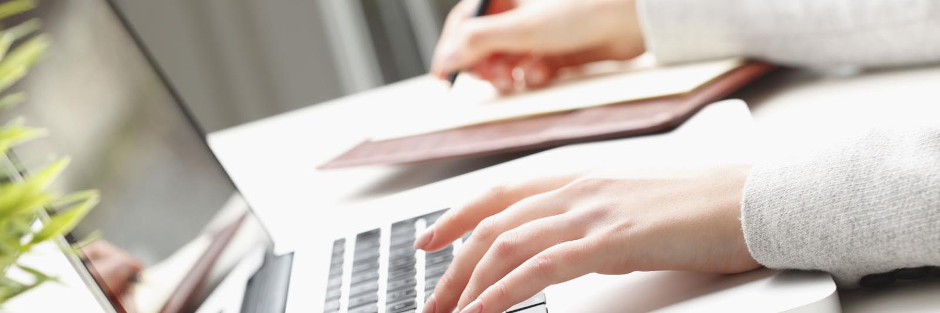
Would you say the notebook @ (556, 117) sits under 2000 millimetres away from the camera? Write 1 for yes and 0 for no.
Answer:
1
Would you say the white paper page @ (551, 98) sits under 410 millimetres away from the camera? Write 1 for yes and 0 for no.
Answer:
0
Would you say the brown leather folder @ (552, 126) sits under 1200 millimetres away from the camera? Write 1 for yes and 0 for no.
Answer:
1
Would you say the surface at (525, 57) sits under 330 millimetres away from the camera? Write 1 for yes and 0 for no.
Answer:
0
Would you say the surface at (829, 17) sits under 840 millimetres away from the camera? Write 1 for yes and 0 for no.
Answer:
1
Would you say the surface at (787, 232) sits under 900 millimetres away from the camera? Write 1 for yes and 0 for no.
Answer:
1
